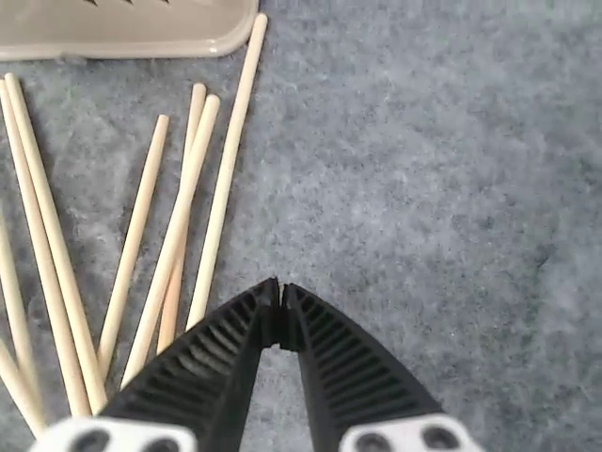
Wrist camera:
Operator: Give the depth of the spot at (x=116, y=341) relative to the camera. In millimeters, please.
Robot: It's about 167 millimeters away.
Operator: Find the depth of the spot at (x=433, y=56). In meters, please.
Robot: 0.180 meters or so.
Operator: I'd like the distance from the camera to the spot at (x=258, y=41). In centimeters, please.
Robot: It's roughly 19.1 centimeters from the lens.
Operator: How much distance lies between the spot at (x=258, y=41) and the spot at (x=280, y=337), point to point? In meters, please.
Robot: Approximately 0.134 meters.
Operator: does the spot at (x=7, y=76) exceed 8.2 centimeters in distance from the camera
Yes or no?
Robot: Yes
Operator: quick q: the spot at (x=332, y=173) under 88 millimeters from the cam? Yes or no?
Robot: No
